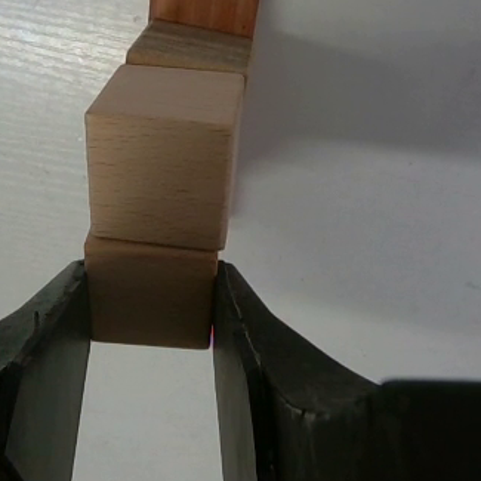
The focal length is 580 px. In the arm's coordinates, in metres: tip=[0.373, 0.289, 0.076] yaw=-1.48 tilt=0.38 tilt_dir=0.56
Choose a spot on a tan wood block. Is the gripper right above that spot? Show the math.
Tan wood block: at (163, 125)
Where the gripper would land: (152, 276)
Offset right in the image ≈ 0.006 m
Offset up in the image ≈ 0.048 m
Image right, in the arm's axes = (cos(yaw), sin(yaw)) = (cos(-1.48), sin(-1.48)) = (0.091, -0.996)
Image up, in the arm's axes = (-sin(yaw), cos(yaw)) = (0.996, 0.091)
Move = offset right · image right + offset up · image up = 0.006 · (0.091, -0.996) + 0.048 · (0.996, 0.091) = (0.048, -0.002) m
New position = tip + move = (0.373, 0.289) + (0.048, -0.002) = (0.421, 0.287) m
Distance to move = √(0.048² + (-0.002)²) = 0.048 m
Lined up (within 0.02 m)? 0.048 ≥ 0.02, so no
